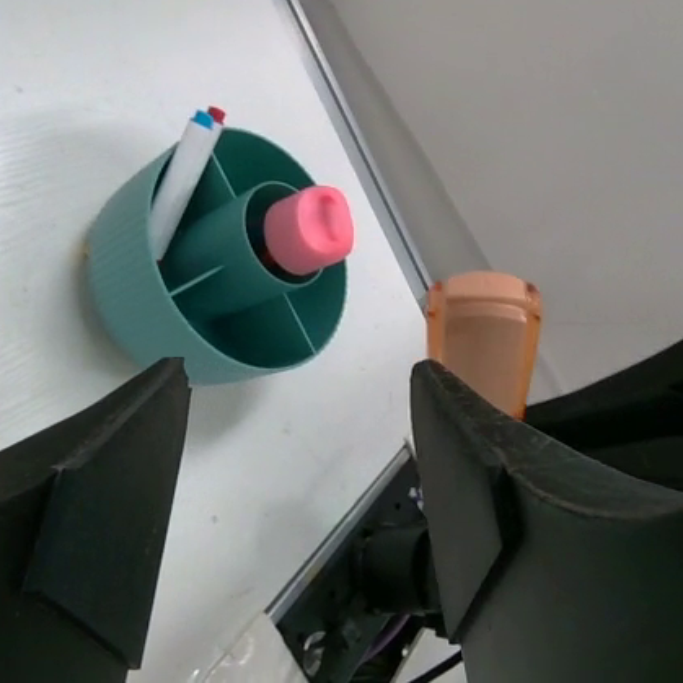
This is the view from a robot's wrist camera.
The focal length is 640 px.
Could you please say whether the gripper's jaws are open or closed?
The gripper's jaws are open.
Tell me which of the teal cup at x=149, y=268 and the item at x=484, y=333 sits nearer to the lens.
the item at x=484, y=333
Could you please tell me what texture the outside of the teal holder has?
Fine vertical ridges
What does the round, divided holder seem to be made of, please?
It seems to be made of plastic.
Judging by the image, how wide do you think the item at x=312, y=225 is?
4.7 cm
